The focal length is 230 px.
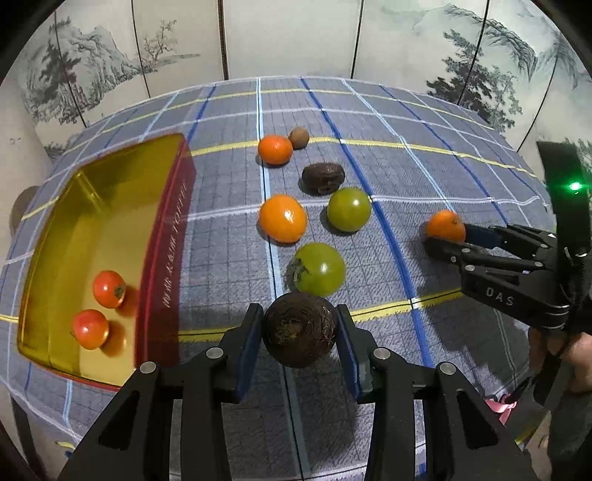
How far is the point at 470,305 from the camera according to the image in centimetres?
15.8

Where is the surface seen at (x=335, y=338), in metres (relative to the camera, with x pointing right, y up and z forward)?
(0.019, -0.042, 0.104)

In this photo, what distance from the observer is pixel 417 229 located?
0.20m

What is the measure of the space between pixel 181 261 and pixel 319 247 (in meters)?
0.11

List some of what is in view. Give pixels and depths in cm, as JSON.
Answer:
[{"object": "red-sided gold toffee tin", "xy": [168, 237], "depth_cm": 14.9}, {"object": "wrinkled dark-brown round fruit", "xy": [300, 333], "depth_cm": 10.0}]

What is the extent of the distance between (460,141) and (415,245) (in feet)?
1.10

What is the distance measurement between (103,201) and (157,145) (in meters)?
0.11

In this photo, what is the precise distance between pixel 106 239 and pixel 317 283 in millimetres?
221

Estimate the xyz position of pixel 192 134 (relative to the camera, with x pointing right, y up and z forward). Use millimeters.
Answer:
(-155, 173, 280)

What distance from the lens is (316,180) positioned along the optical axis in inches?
7.71

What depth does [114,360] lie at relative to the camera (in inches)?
4.78

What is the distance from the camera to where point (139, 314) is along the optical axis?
0.10m

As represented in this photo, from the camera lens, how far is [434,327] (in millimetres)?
149

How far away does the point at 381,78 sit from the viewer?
0.69m

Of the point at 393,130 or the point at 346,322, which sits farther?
the point at 393,130

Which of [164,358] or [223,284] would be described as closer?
[164,358]

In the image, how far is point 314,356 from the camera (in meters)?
0.10

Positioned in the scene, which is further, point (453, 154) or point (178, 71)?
point (178, 71)
